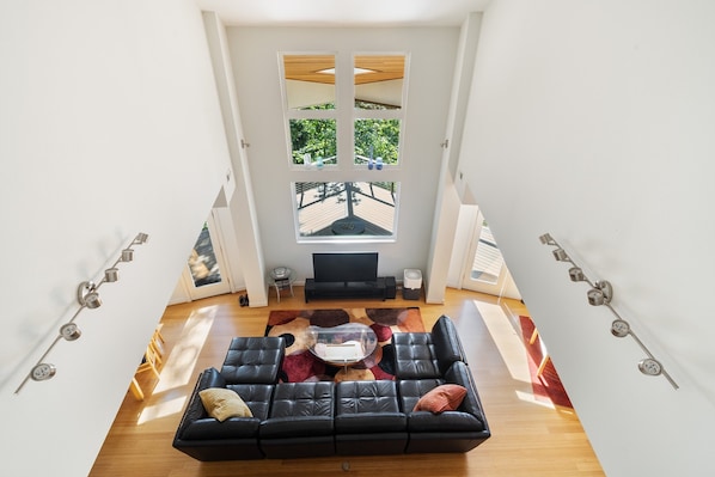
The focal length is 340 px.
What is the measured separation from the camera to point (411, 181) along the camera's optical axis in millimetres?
5976

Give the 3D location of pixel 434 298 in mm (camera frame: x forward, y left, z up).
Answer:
(6619, -1479, -1147)

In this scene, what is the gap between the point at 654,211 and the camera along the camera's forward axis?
146 cm

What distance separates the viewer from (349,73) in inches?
199

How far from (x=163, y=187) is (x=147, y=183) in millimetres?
238

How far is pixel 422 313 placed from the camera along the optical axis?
21.1 feet

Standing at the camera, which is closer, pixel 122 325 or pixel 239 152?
pixel 122 325

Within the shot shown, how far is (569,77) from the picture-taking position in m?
2.13

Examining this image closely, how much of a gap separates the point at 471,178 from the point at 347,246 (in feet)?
10.2

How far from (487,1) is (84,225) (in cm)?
442

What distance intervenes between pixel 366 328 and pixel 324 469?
7.20ft

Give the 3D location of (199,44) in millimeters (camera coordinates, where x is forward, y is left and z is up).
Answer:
(3769, 1762, 2153)

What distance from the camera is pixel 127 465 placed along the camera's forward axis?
3.95 m

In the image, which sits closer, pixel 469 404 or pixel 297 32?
pixel 469 404

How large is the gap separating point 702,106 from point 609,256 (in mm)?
736

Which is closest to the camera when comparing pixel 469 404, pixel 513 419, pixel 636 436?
pixel 636 436

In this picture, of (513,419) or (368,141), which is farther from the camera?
(368,141)

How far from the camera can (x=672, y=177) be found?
1378mm

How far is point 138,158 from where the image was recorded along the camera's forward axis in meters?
2.27

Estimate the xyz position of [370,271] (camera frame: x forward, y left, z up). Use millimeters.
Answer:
(6606, -237, -642)

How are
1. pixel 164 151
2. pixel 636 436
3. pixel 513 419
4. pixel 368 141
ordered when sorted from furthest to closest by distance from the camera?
pixel 368 141 > pixel 513 419 > pixel 164 151 > pixel 636 436

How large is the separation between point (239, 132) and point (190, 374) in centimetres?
369

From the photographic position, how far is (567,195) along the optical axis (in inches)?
82.8
